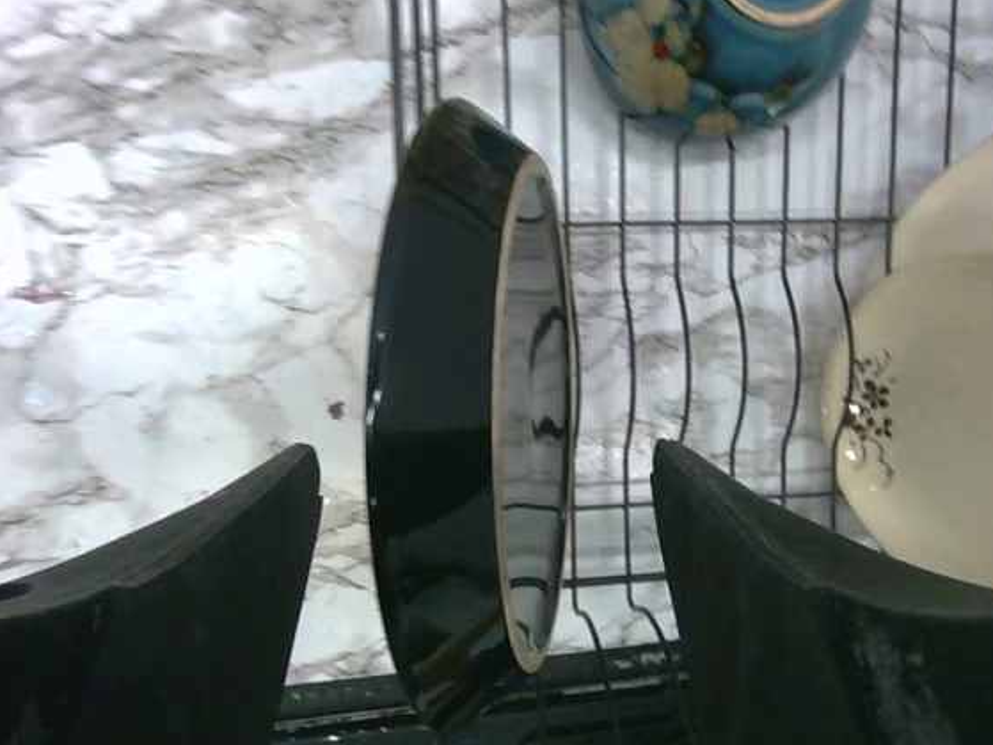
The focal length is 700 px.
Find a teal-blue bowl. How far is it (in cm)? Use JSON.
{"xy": [730, 16], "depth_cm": 24.7}
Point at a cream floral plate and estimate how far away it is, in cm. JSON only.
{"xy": [970, 434], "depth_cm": 29.6}
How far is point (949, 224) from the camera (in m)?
0.310
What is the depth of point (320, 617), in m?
0.350
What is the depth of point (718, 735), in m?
0.103
